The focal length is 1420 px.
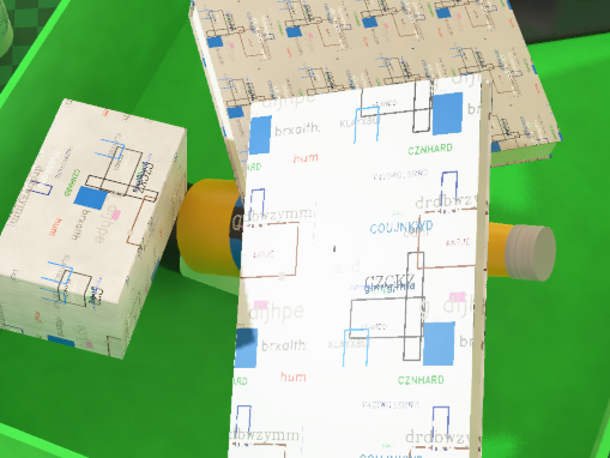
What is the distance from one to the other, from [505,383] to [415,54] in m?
0.222

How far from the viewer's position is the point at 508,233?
768 millimetres

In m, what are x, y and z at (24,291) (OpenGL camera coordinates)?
(-0.152, -0.034, -0.775)

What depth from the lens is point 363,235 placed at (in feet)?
2.529

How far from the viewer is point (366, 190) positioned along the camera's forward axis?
2.545ft

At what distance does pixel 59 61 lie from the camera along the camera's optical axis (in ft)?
2.943

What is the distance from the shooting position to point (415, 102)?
76.9 centimetres

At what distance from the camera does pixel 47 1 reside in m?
1.101

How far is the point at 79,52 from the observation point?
92.1cm

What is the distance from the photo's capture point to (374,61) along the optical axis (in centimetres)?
88.2

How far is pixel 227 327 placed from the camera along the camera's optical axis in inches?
37.46

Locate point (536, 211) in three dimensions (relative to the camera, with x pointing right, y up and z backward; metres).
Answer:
(0.162, 0.012, -0.991)

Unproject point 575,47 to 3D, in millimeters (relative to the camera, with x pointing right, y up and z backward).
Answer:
(204, 137, -1062)
